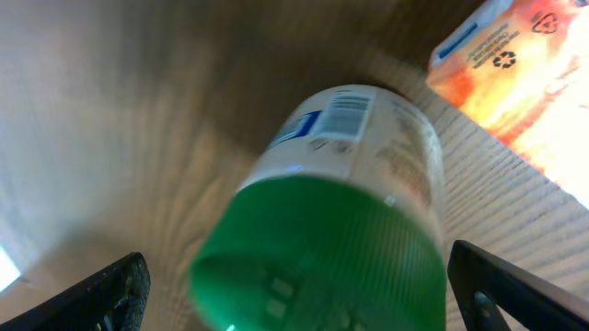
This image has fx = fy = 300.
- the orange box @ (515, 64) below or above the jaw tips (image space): Above.
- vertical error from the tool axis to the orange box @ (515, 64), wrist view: Up: 0.063 meters.
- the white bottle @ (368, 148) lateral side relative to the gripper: Right.
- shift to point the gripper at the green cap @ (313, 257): Right: 0.005 meters / up: 0.027 meters.
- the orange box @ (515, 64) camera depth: 0.077 meters.
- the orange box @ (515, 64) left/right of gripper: Right.
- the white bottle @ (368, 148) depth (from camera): 0.087 meters.
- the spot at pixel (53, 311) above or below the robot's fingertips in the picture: Below.
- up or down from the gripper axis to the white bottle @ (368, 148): Up.
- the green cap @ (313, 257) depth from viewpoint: 0.062 meters.
